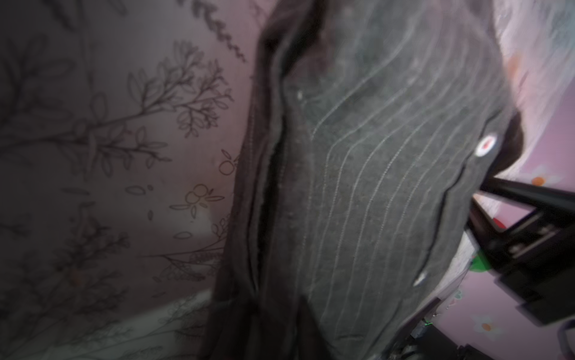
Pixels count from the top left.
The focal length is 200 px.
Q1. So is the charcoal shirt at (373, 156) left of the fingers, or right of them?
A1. right

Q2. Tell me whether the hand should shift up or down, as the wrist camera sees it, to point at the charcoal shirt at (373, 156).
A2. up

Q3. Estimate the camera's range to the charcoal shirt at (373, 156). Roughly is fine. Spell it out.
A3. eight centimetres

